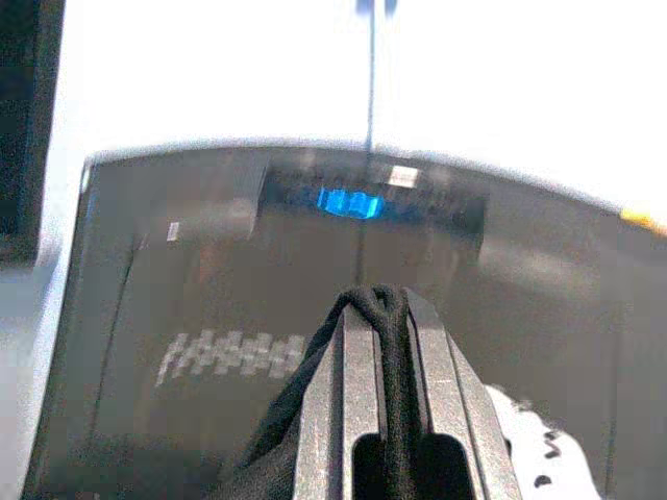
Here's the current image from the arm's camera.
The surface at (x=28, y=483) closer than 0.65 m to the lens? yes
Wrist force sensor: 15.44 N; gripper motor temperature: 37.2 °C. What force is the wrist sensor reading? The wrist force sensor reads 15.44 N.
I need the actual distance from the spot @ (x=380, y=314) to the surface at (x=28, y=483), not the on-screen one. 0.329 m or so.
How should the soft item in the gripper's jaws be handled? Keep a steady grip on the cloth and move it slowly so it doesn't slip or snag.
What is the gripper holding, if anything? A piece of black fabric.
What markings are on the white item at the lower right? Small black marks.
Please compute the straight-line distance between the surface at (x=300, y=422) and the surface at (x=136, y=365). I get 0.262 m.
